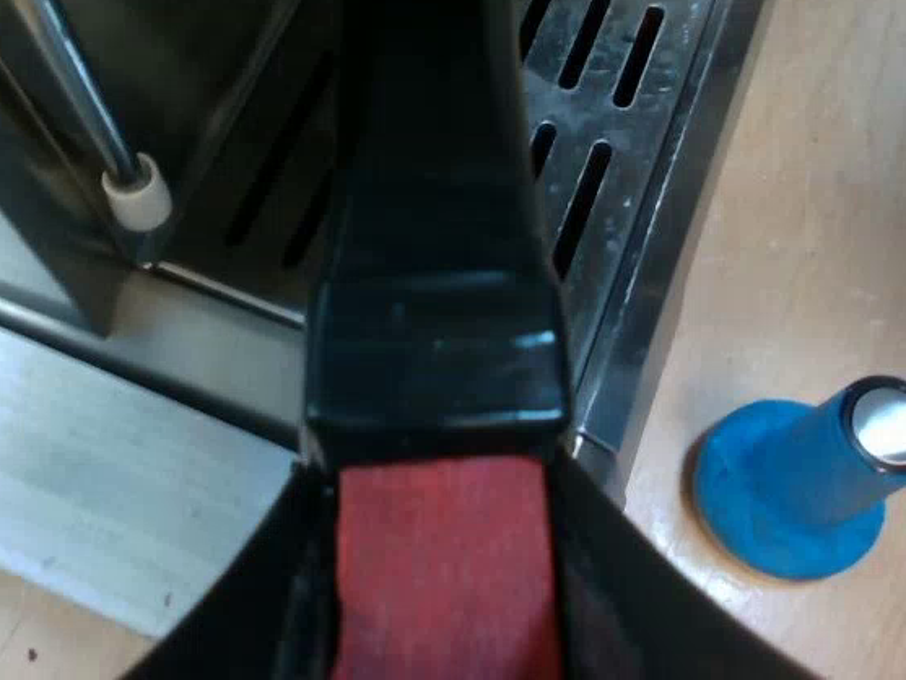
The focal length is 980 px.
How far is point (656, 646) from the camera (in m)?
0.077
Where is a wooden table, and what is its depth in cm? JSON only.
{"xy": [825, 192], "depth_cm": 32.7}
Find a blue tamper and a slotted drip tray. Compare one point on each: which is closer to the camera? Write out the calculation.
Blue tamper: pixel (801, 485), depth ≈ 24.5 cm
Slotted drip tray: pixel (630, 46), depth ≈ 27.9 cm
Comparison: 24.5 < 27.9
Closer: blue tamper
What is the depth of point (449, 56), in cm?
11.2
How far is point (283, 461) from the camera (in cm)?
23.2
